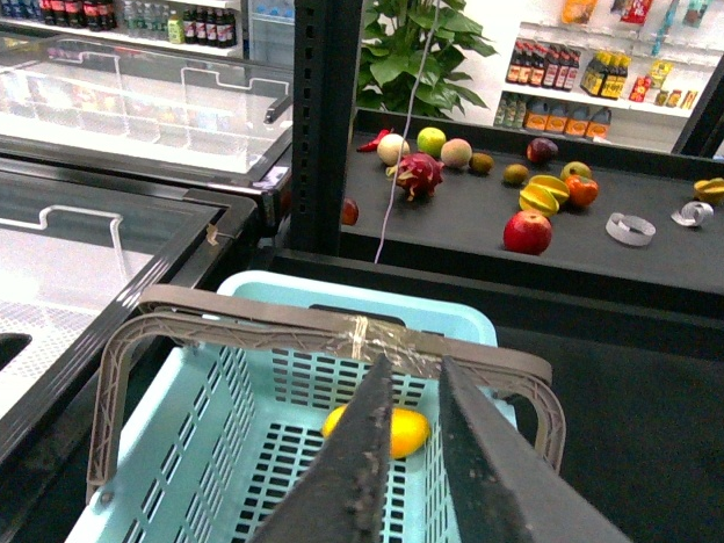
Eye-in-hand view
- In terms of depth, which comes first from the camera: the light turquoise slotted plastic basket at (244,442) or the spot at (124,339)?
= spot at (124,339)
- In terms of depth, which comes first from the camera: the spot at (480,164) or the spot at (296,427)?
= spot at (296,427)
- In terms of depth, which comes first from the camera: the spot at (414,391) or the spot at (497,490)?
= spot at (497,490)
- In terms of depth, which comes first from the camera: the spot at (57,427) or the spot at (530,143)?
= spot at (57,427)
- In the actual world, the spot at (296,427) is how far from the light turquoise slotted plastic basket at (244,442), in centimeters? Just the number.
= 6.7
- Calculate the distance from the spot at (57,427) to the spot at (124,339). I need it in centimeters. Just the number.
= 16.3
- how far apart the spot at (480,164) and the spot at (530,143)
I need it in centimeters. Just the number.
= 24.7
